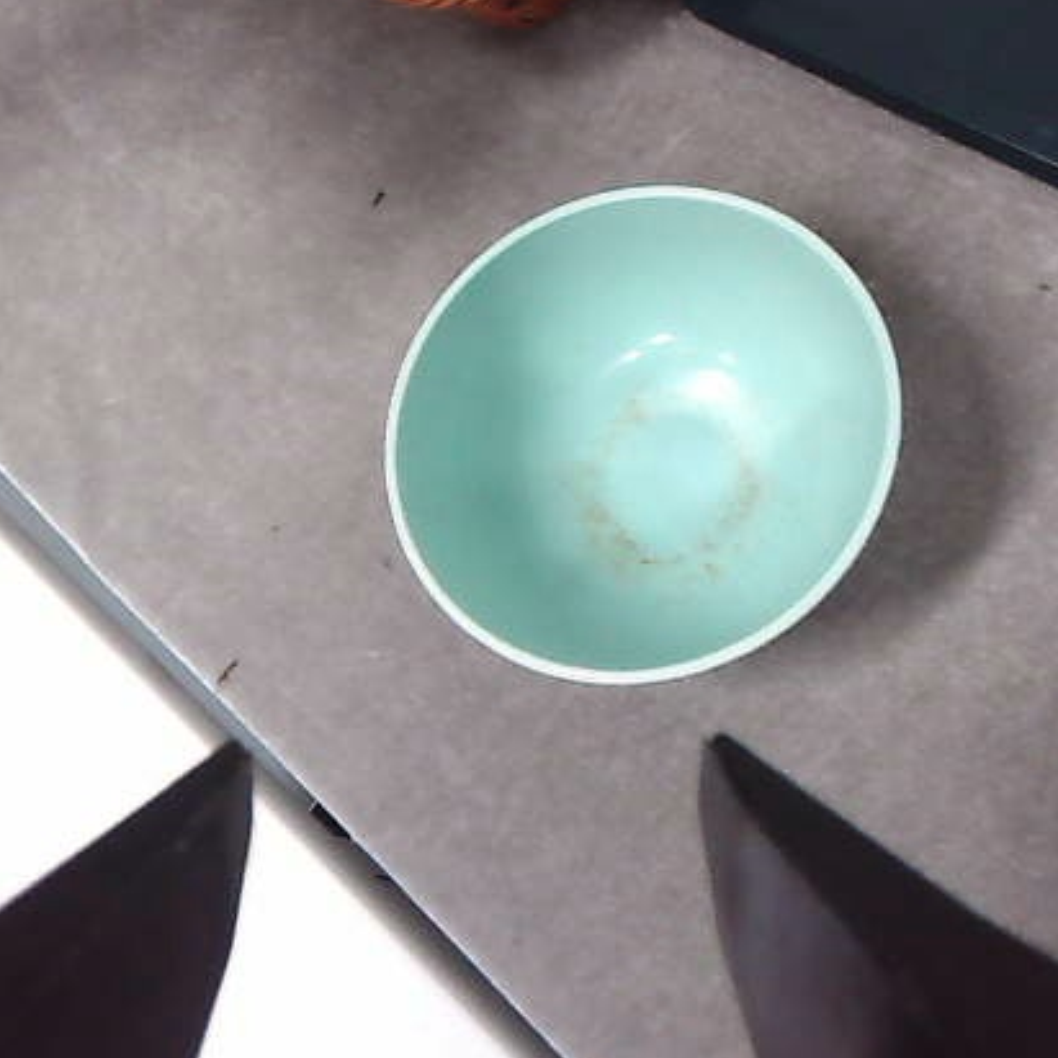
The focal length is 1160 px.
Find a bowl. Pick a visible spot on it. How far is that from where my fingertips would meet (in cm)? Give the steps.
Where the fingertips would meet: pixel (480, 777), depth: about 12.3 cm
Bowl: pixel (644, 431), depth: about 32.3 cm
Ahead = object depth - fingertip depth = 32.3 - 12.3 = 20.0 cm
Right of the fingertips: about 4.7 cm
Down from the fingertips: about -4.9 cm
Total distance = sqrt(ahead^2 + right^2 + down^2) = sqrt(20.0^2 + 4.7^2 + (-4.9)^2) = 21.1 cm
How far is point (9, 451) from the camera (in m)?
0.406
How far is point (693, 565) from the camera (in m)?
0.307
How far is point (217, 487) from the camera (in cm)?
37.1
